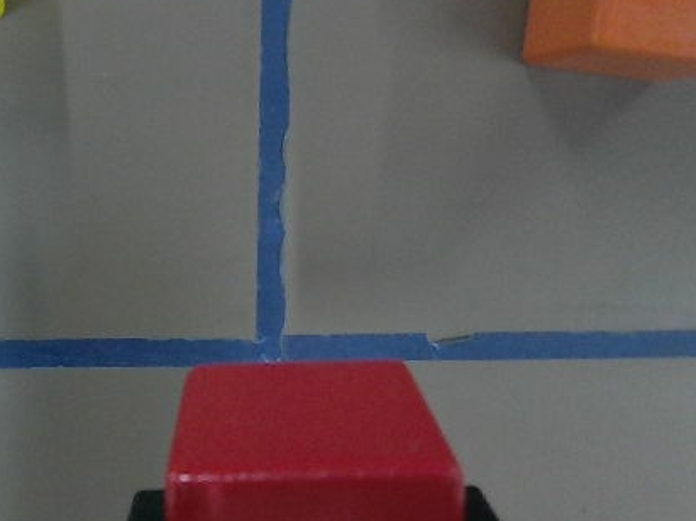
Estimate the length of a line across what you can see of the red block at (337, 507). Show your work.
Actual size ≈ 5.0 cm
Opposite edges: (166, 507), (461, 507)
Apparent size = 461 − 166 = 295 px
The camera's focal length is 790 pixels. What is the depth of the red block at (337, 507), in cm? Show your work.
Depth = focal length × actual size / apparent size = 790 × 5.0 / 295 = 13.4 cm
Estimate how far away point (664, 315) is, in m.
0.28
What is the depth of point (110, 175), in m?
0.26
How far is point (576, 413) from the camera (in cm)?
27.9
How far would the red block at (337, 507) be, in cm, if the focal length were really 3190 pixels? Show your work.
Depth = focal length × actual size / apparent size = 3190 × 5.0 / 295 = 54.1 cm
